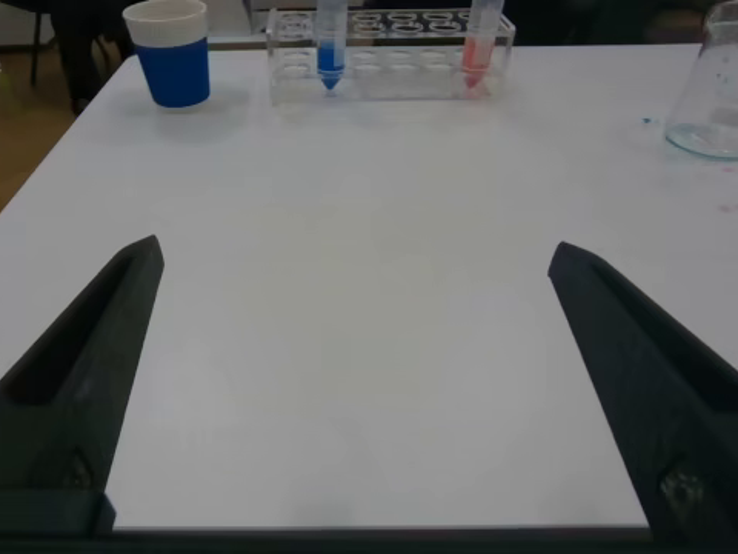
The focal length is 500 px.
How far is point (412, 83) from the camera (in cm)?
51.0
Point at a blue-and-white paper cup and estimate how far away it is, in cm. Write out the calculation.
Location: (179, 71)
Edge pixels: (139, 55), (207, 51)
Size in pixels = sqrt((207 - 139)**2 + (55 - 51)**2) = 68 px
Real size ~ 6.3 cm
Distance from the camera = focal length * real size / size in pixels = 500 * 6.3 / 68 = 46.3 cm
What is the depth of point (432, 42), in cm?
51.6
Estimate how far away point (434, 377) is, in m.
0.266
